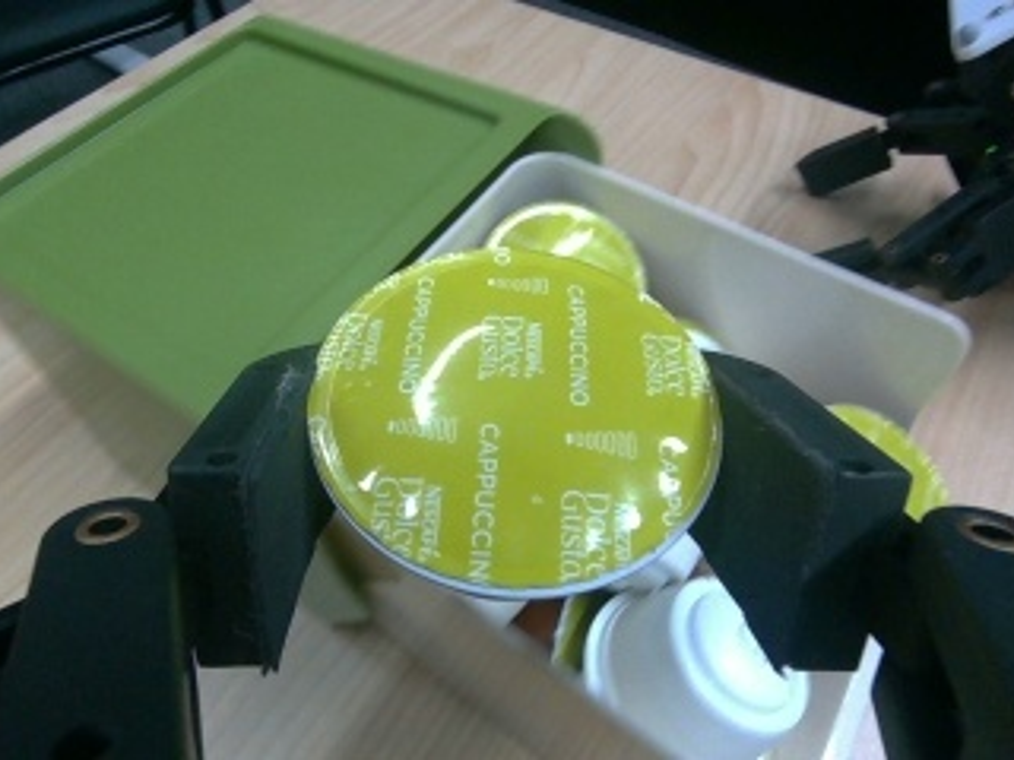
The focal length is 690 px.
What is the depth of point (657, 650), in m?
0.162
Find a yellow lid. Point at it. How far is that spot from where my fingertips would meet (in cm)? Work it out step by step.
Where the fingertips would meet: pixel (499, 426), depth ≈ 11.4 cm
Yellow lid: pixel (518, 419), depth ≈ 9.1 cm
Forward = object depth − fingertip depth = 9.1 − 11.4 = -2.3 cm
Right of the fingertips ≈ 0.1 cm
Down from the fingertips ≈ -0.2 cm
Total distance = √(forward² + right² + down²) = √((-2.3)² + 0.1² + (-0.2)²) = 2.3 cm
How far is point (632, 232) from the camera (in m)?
0.215
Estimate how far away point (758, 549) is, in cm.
8.4
